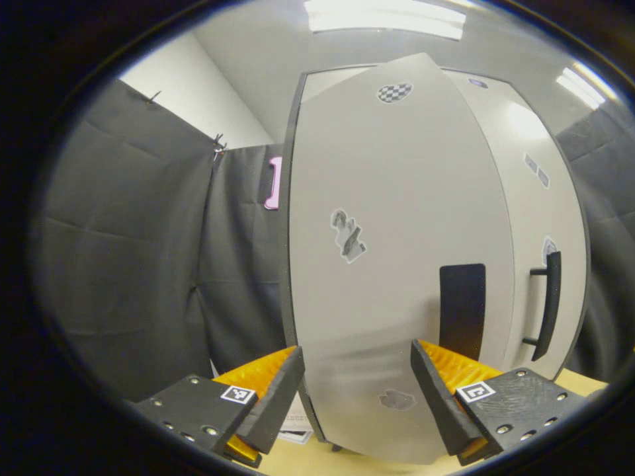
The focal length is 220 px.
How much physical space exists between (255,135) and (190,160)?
67.21 inches

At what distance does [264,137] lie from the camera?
8.419ft

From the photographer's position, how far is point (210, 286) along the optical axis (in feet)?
3.053

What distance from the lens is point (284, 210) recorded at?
330 millimetres

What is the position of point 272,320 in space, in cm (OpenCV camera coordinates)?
(-22.2, 43.1, 90.8)

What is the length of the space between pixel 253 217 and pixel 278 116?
214.6cm

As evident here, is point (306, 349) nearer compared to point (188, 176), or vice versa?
point (306, 349)

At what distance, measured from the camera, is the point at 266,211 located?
3.496ft

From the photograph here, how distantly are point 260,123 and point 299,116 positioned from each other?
2.627 m

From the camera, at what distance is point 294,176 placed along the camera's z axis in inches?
12.99

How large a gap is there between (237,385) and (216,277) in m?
0.988

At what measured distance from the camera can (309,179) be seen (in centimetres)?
30.1

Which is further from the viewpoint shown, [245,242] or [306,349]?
[245,242]

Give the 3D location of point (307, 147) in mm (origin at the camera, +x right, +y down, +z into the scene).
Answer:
(-21, -168, 318)

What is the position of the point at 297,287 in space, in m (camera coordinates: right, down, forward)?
(-0.029, 0.079, 0.292)

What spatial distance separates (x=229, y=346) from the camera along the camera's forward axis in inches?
33.77

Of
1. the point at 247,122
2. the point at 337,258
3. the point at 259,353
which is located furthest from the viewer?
the point at 247,122

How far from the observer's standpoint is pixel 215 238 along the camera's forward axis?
100.2 centimetres

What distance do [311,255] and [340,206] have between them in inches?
3.22

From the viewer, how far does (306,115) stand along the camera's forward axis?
0.343 metres

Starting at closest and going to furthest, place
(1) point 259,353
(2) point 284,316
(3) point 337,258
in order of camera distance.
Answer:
1. (3) point 337,258
2. (2) point 284,316
3. (1) point 259,353

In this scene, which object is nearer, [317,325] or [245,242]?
[317,325]

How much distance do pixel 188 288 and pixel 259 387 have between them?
98.8 centimetres
